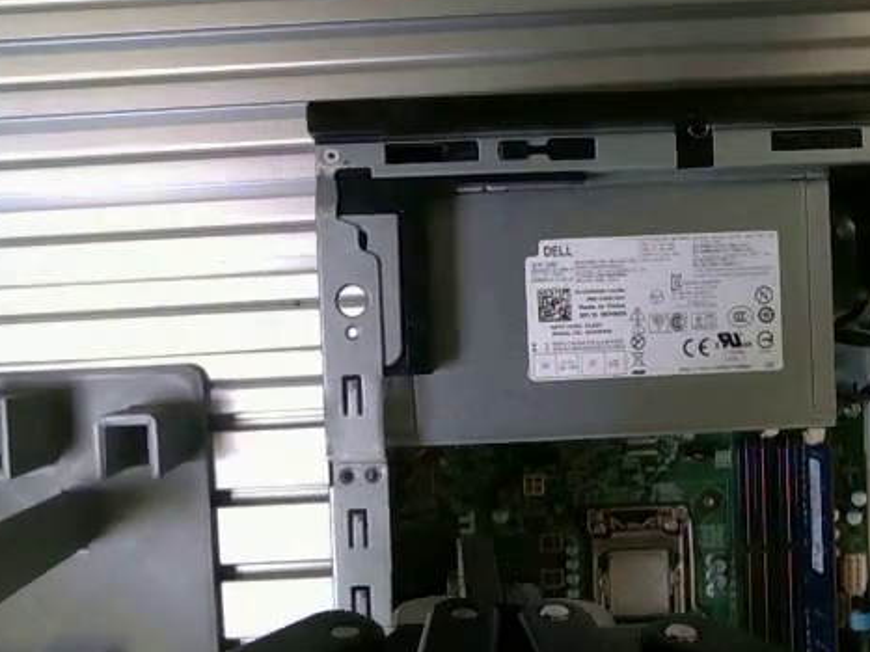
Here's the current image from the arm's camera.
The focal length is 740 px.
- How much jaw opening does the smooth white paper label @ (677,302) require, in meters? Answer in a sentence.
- In reality, the smooth white paper label @ (677,302) is 0.042 m wide.
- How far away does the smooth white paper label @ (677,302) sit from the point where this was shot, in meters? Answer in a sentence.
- Judging by eye, the smooth white paper label @ (677,302) is 0.224 m from the camera.
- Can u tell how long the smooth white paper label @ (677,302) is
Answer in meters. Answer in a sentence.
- At its longest, the smooth white paper label @ (677,302) measures roughly 0.077 m.
